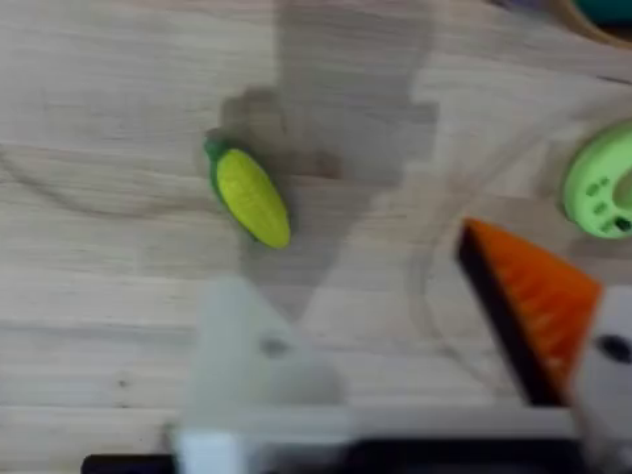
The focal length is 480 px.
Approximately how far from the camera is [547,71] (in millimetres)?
341

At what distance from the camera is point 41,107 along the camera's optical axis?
290mm

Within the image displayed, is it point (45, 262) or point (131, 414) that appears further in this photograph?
point (131, 414)

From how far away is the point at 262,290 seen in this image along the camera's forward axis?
0.364m

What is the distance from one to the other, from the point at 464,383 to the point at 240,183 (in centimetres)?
27.8

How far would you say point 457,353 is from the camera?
41.9 cm

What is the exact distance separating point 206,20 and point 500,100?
204mm

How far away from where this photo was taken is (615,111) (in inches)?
14.21

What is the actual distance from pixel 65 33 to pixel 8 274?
17.0cm

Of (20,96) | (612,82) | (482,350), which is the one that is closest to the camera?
(20,96)

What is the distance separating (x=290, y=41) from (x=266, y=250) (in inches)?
5.67

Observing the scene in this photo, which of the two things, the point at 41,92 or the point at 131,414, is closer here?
the point at 41,92

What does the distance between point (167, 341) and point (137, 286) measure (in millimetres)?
52

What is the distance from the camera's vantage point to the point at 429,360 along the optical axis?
1.366 feet

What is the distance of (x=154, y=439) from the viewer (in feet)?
1.302

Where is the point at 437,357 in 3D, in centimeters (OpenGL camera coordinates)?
(10.3, -10.3, -41.7)

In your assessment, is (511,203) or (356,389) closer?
(511,203)

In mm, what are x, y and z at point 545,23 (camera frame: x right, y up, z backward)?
(149, 140, -328)

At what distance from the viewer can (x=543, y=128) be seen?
356 millimetres

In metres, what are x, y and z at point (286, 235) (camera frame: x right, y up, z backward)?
(-0.020, 0.001, -0.319)

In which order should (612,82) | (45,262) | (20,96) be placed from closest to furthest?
(20,96), (45,262), (612,82)

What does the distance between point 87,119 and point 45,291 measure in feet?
0.427

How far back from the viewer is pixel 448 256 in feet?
1.253
